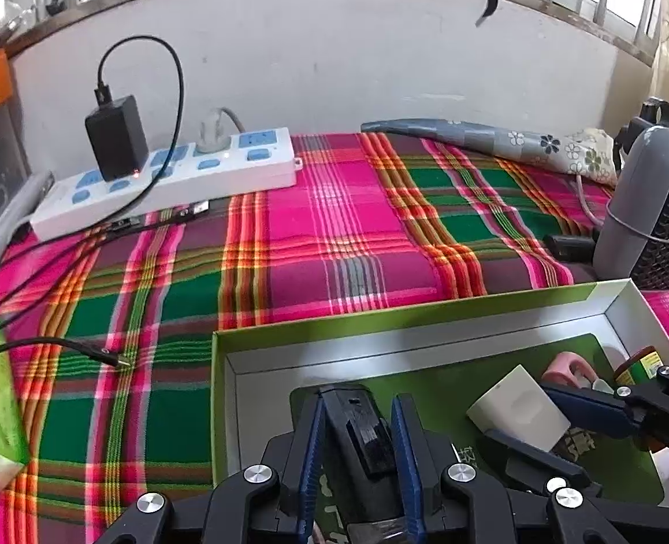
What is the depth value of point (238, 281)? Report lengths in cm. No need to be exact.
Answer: 20 centimeters
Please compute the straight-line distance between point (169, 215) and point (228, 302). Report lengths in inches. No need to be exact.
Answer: 5 inches
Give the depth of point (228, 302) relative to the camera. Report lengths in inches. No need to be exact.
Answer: 8 inches
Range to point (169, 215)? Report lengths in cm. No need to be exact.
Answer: 26 centimeters
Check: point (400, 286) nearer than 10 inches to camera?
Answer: Yes
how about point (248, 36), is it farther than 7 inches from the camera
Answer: Yes
